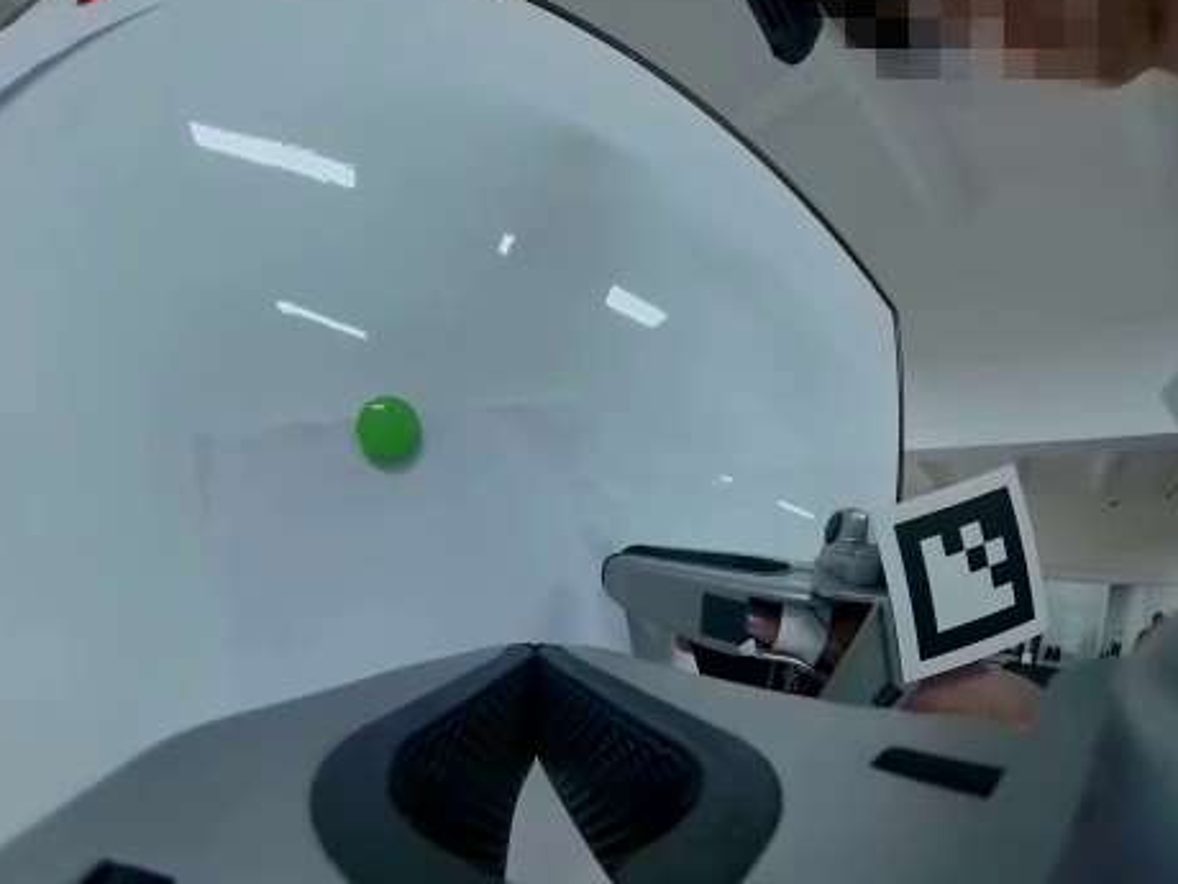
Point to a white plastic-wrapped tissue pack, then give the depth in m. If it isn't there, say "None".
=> None
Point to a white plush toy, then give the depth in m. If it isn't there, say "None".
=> None
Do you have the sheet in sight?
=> yes
